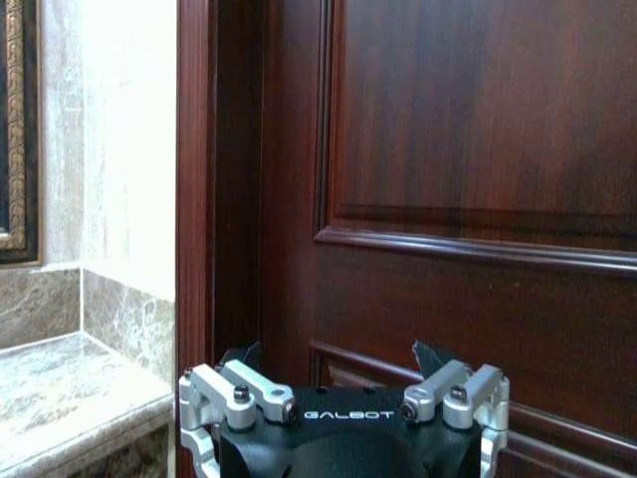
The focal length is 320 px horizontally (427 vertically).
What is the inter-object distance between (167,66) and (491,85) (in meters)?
0.536

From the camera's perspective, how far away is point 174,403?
1.814 ft

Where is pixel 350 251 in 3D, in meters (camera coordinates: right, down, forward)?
(0.043, 0.009, 0.498)

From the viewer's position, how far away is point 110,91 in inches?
27.81

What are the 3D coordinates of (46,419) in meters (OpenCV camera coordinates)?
(-0.402, 0.193, 0.471)

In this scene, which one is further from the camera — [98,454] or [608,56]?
[98,454]

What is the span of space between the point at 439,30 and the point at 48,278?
83.6 cm

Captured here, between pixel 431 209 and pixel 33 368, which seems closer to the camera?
pixel 431 209

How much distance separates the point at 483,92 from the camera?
0.396 m

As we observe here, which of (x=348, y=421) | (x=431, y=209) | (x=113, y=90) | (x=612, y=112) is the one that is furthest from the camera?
(x=113, y=90)

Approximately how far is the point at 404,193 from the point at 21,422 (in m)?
0.592

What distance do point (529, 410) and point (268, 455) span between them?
0.372 meters

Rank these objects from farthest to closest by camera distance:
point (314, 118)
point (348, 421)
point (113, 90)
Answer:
1. point (113, 90)
2. point (314, 118)
3. point (348, 421)

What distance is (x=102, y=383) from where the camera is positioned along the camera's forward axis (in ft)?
1.851

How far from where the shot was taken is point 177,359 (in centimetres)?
54.6

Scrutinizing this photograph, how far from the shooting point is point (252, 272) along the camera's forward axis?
0.589 meters

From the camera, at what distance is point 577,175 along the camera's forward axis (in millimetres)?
347

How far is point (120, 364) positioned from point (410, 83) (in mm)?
638

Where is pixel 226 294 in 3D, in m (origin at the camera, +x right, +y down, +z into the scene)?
(-0.161, 0.064, 0.545)

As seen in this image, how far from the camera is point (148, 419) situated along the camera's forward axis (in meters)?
0.522

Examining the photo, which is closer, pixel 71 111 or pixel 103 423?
pixel 103 423

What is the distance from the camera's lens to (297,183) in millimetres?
552

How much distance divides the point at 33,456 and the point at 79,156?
538 mm
